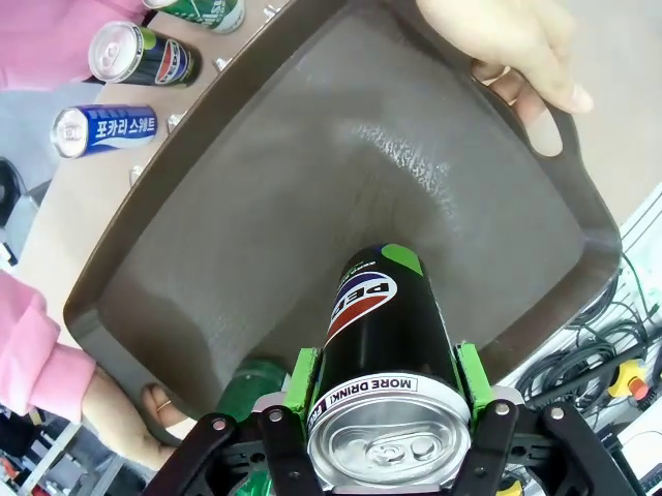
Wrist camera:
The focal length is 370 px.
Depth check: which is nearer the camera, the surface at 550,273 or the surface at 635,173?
The surface at 550,273.

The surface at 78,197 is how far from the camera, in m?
0.422m.

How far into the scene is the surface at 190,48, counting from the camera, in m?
0.348m.

